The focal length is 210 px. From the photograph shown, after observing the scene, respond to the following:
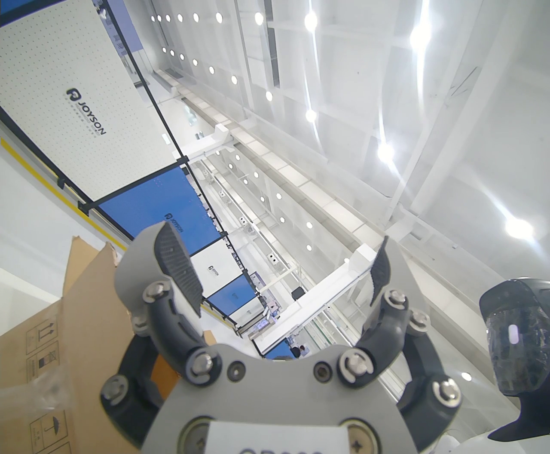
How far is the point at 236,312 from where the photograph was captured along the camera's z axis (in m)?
5.44

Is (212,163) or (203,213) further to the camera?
(212,163)

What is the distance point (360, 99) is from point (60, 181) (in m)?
5.31

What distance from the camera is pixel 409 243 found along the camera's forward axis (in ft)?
17.85

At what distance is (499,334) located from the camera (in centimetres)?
36.7

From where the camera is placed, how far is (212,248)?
3.52 metres

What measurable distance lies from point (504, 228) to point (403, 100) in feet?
10.20

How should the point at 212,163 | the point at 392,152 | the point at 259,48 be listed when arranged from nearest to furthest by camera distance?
the point at 392,152 < the point at 259,48 < the point at 212,163

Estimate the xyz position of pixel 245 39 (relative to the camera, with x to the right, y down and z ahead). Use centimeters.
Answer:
(-107.7, -559.2, 583.7)

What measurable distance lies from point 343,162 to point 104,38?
5531 mm

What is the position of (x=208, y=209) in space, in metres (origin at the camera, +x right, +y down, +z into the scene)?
(-1.062, -0.267, 3.017)

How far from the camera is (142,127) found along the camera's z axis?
6.258 ft

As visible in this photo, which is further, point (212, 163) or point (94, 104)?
point (212, 163)

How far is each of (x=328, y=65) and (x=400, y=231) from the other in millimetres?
4391

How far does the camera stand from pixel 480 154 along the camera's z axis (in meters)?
3.26

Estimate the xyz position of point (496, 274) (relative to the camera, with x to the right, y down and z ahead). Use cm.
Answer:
(457.8, 100.9, 402.0)

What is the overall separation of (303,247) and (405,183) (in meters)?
5.06

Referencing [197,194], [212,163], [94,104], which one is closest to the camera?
[94,104]

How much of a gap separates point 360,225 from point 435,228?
6.290 ft

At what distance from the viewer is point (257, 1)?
4.79 m

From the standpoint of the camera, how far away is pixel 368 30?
3603 mm

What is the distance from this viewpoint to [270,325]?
20.964 feet

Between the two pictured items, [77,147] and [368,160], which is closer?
[77,147]
